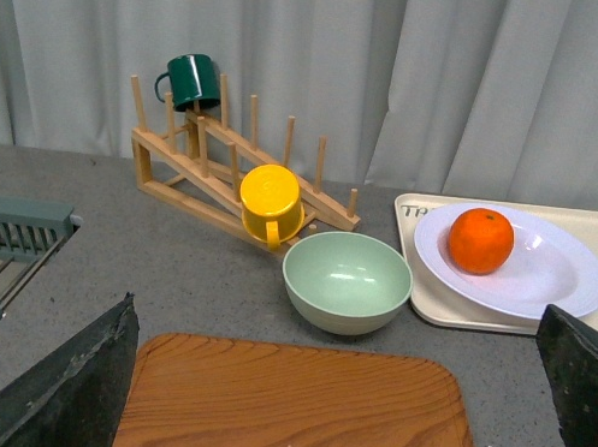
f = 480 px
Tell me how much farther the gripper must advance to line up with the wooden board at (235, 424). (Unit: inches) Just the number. 7.2
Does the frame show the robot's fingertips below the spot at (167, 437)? no
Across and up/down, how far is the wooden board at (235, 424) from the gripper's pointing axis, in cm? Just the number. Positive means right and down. (-5.4, 26.8)
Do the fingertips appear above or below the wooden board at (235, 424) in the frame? above
